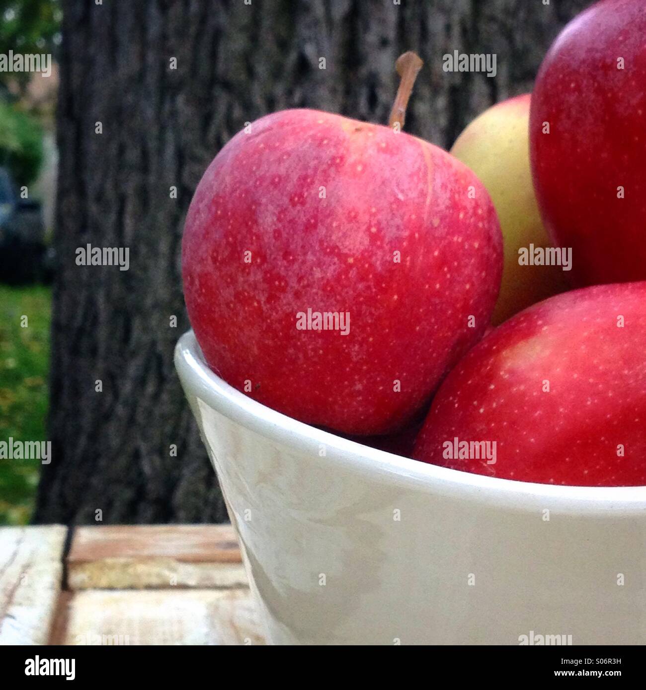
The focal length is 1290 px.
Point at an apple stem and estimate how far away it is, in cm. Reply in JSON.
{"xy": [405, 85], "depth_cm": 32.3}
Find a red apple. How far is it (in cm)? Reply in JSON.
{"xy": [340, 263], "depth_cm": 27.8}
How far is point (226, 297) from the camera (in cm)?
28.5
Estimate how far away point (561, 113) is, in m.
0.300
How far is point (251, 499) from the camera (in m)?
0.277
